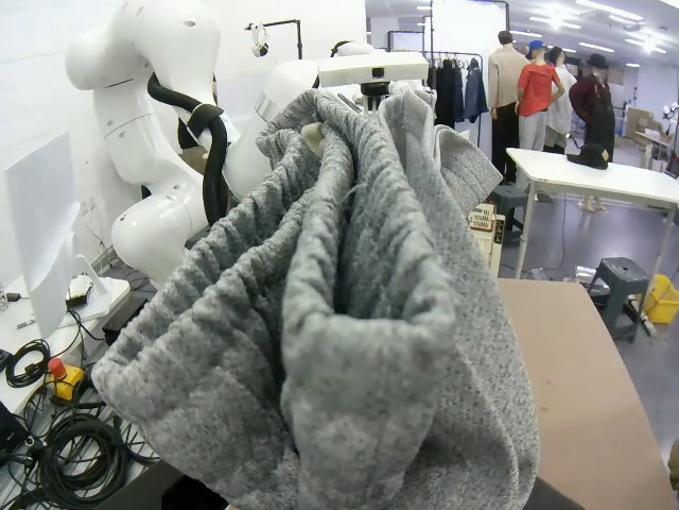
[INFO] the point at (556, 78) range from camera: 293.9 cm
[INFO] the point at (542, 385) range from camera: 52.2 cm
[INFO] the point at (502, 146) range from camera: 366.0 cm
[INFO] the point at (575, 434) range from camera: 43.1 cm
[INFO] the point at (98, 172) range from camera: 271.2 cm
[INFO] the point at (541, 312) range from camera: 67.8 cm
